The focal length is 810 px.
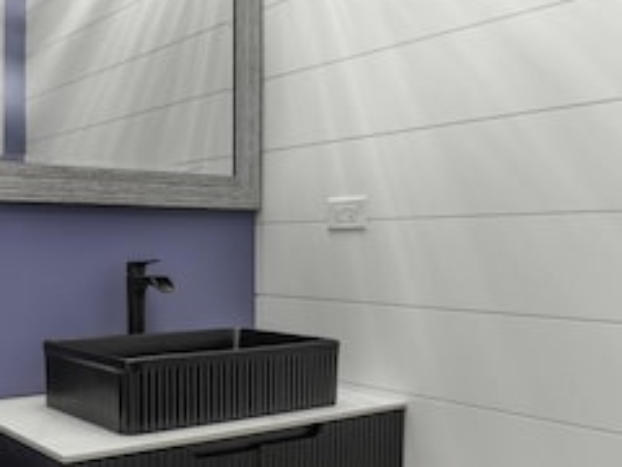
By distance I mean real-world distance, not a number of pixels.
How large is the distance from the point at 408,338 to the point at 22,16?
43.6 inches

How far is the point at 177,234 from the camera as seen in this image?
6.71 feet

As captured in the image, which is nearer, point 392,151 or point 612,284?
point 612,284

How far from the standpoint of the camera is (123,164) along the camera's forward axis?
190 centimetres

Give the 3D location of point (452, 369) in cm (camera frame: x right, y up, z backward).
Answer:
(29, -29, -174)

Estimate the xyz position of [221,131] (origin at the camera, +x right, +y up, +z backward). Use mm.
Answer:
(-241, 266, -2114)

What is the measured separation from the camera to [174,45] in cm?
203

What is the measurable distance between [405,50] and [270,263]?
0.67m

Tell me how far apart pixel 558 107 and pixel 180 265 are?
97cm

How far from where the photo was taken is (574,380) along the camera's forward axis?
153cm

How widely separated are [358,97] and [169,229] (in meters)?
0.56

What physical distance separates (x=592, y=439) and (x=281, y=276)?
91 centimetres

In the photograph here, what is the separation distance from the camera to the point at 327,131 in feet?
6.67

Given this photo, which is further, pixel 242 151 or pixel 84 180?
pixel 242 151

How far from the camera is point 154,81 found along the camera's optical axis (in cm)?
198

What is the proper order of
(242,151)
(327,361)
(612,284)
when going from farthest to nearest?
(242,151) → (327,361) → (612,284)

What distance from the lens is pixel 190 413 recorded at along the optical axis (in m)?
1.51

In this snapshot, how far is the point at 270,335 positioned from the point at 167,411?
547 mm

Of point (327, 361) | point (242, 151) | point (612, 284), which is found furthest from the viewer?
point (242, 151)

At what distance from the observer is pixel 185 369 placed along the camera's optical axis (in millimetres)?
1505

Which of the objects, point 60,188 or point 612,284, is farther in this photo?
point 60,188

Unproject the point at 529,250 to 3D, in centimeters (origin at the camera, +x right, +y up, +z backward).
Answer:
(41, -3, -161)

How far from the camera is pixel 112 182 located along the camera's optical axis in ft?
6.12
